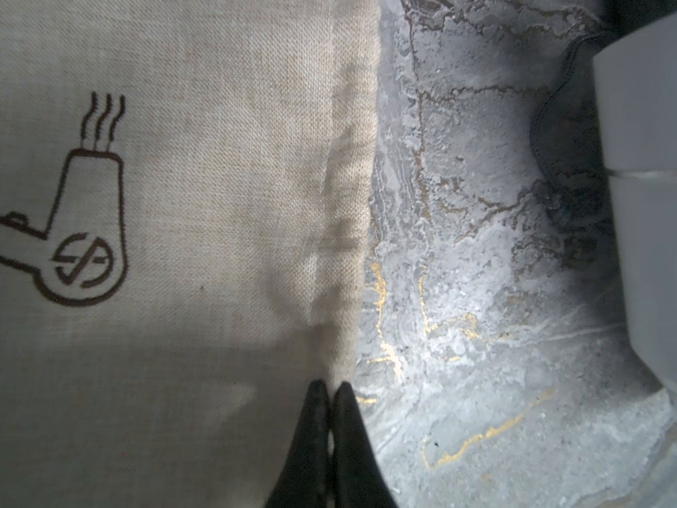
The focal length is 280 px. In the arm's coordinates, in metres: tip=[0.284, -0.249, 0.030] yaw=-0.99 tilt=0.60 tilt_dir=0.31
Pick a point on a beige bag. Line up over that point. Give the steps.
Beige bag: pixel (152, 212)
Where the gripper would land: (327, 383)
Offset right in the image ≈ -0.062 m
Offset up in the image ≈ 0.060 m
Image right, in the arm's axes = (cos(yaw), sin(yaw)) = (cos(-0.99), sin(-0.99)) = (0.549, -0.836)
Image up, in the arm's axes = (-sin(yaw), cos(yaw)) = (0.836, 0.549)
Move = offset right · image right + offset up · image up = -0.062 · (0.549, -0.836) + 0.060 · (0.836, 0.549) = (0.016, 0.085) m
New position = tip + move = (0.284, -0.249) + (0.016, 0.085) = (0.300, -0.164) m
Length of the move = √(0.016² + 0.085²) = 0.086 m
Lined up before moving (within 0.02 m)? 0.086 ≥ 0.02, so no
